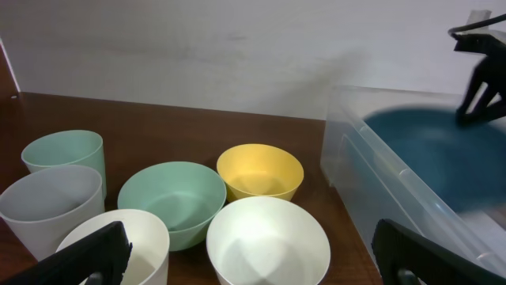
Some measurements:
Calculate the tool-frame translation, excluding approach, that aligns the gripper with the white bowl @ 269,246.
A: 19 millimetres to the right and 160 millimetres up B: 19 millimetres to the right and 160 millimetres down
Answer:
B
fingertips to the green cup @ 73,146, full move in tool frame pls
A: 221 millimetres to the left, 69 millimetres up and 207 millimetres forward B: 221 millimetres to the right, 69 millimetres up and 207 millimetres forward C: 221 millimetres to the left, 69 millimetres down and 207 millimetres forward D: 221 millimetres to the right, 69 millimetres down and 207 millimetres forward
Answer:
C
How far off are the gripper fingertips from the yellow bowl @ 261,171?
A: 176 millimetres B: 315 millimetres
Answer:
B
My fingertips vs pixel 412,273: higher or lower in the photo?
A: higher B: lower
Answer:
A
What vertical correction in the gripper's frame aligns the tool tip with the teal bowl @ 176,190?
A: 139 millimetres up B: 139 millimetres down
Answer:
B
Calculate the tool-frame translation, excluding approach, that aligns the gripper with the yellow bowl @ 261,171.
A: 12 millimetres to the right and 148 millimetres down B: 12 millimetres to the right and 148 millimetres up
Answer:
A
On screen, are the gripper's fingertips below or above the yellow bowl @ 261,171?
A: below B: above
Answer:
A
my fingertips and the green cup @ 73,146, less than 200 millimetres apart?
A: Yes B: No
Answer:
B
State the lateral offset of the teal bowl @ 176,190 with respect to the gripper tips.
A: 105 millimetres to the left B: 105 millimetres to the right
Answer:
A
